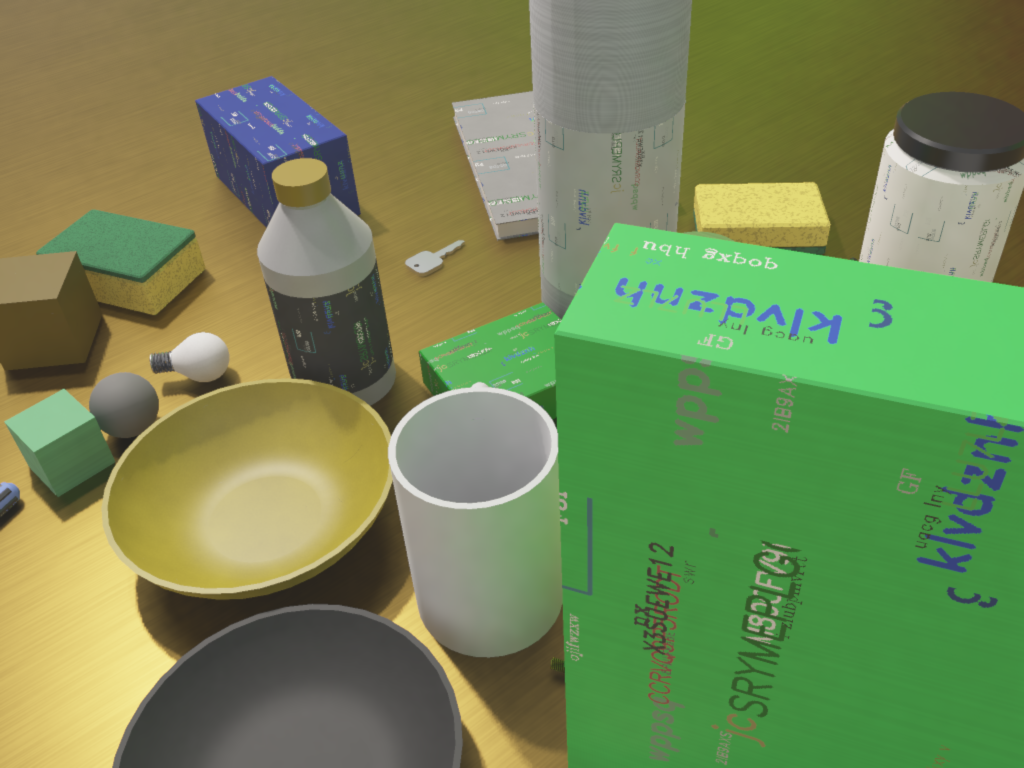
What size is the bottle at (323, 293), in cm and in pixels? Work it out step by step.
Actual span ~ 13.7 cm
Edge pixels: (299, 159), (341, 388)
Span in pixels = sqrt((341 - 299)**2 + (388 - 159)**2) = 233 px
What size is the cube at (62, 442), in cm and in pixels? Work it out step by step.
Actual span ~ 5.2 cm
Edge pixels: (39, 402), (83, 480)
Span in pixels = sqrt((83 - 39)**2 + (480 - 402)**2) = 90 px
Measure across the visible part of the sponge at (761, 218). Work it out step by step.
Actual span ~ 9.3 cm
Edge pixels: (694, 218), (827, 218)
Span in pixels = 827 - 694 = 133 px
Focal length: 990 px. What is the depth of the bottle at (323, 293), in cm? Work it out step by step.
Distance = focal length * actual span / span in pixels = 990 * 13.7 / 233 = 58.2 cm
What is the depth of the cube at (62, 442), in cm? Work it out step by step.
Distance = focal length * actual span / span in pixels = 990 * 5.2 / 90 = 57.2 cm
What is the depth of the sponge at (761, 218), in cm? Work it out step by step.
Distance = focal length * actual span / span in pixels = 990 * 9.3 / 133 = 69.2 cm
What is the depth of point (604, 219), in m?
0.583
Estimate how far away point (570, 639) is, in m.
0.339
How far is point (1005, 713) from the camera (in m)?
0.282
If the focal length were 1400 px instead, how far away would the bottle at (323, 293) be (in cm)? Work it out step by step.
Distance = focal length * actual span / span in pixels = 1400 * 13.7 / 233 = 82.3 cm
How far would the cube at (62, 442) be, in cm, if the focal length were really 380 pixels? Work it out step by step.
Distance = focal length * actual span / span in pixels = 380 * 5.2 / 90 = 22.0 cm
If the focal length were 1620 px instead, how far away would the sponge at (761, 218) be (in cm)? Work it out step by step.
Distance = focal length * actual span / span in pixels = 1620 * 9.3 / 133 = 113.3 cm
